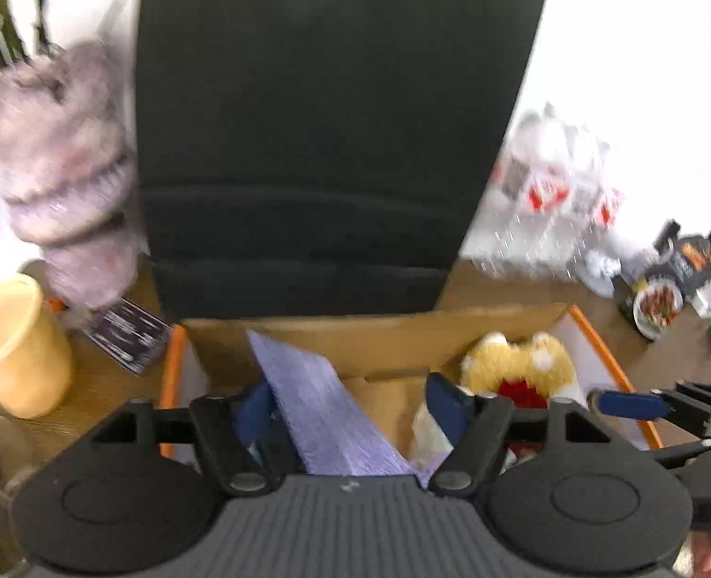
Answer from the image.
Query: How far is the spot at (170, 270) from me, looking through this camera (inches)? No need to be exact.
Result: Approx. 10in.
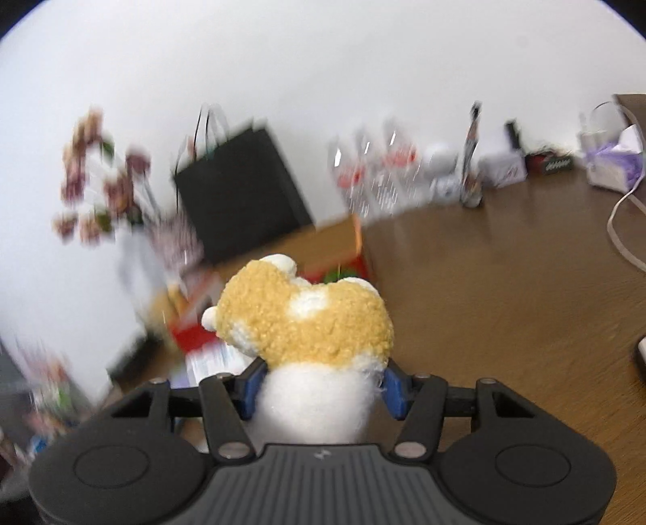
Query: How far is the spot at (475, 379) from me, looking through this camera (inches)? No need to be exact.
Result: Approx. 9in.
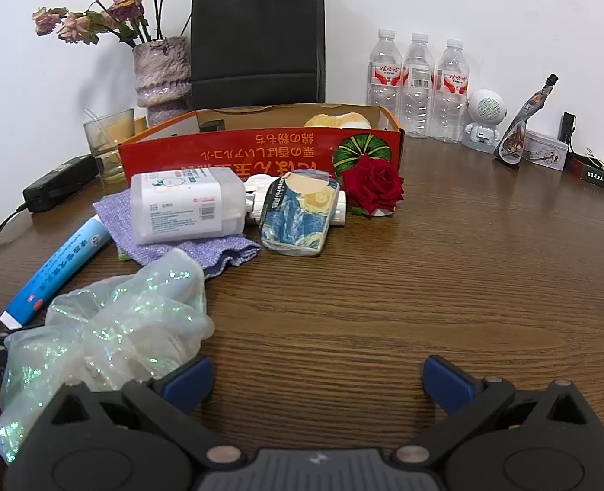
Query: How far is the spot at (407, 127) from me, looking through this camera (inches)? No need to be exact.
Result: Approx. 24in.
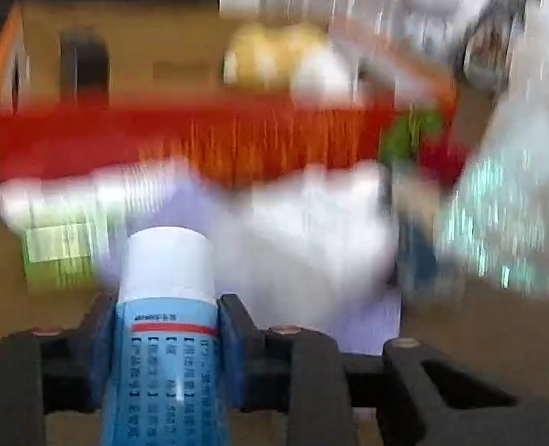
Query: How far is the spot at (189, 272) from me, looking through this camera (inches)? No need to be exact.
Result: Approx. 5in.
